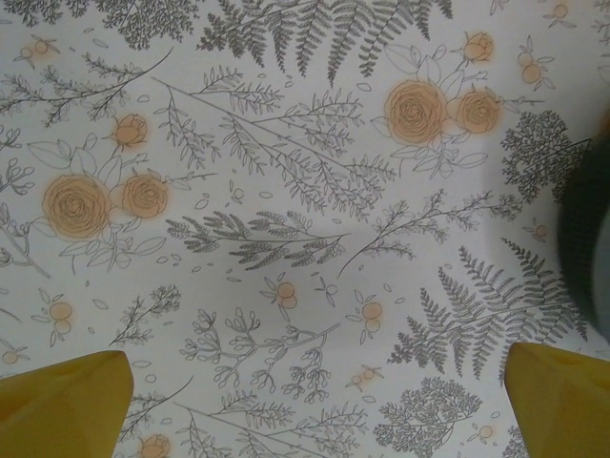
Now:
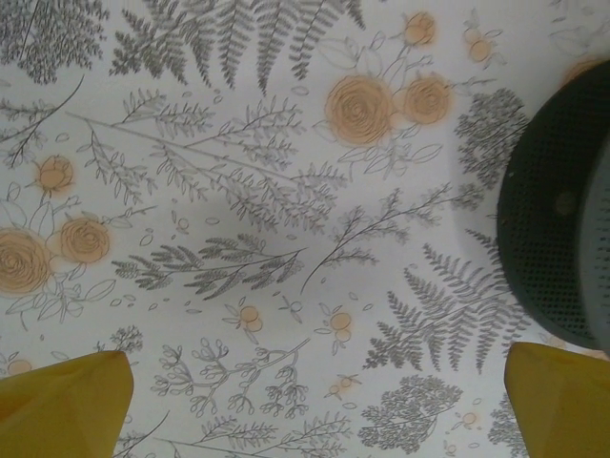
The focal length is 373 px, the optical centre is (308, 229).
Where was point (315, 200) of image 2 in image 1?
[363, 189]
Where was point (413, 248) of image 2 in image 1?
[449, 249]
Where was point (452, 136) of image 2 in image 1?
[498, 148]
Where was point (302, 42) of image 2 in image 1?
[372, 44]
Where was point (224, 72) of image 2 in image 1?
[298, 61]
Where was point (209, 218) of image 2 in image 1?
[263, 191]
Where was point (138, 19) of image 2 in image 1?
[230, 5]
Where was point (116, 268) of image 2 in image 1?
[169, 227]
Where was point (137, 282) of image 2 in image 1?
[186, 243]
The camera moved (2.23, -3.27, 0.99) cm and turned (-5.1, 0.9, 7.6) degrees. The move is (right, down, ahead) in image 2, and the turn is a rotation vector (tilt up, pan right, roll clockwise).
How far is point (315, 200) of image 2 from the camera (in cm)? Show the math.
Match in image 1: (363, 189)
Lens distortion: small
With the camera's turn undone = (363, 189) rotated by (5.1, -0.9, -7.6) degrees = (350, 149)
Disparity in y = 149 - 200 = -51 px
Pixels from centre = 149 - 229 = -80 px
Depth = (focal length * move down - pixels from centre * move ahead) / disparity = (373 * (-3.27) - (-80) * 0.99) / (-51) = (-1219.71 - (-79.2)) / (-51) = -1140.51 / (-51) = 22.4 cm
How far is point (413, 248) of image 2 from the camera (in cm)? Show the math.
Match in image 1: (449, 249)
Lens distortion: small
With the camera's turn undone = (449, 249) rotated by (5.1, -0.9, -7.6) degrees = (442, 197)
Disparity in y = 197 - 248 = -51 px
Pixels from centre = 197 - 229 = -32 px
Depth = (focal length * move down - pixels from centre * move ahead) / disparity = (373 * (-3.27) - (-32) * 0.99) / (-51) = (-1219.71 - (-31.68)) / (-51) = -1188.03 / (-51) = 23.3 cm
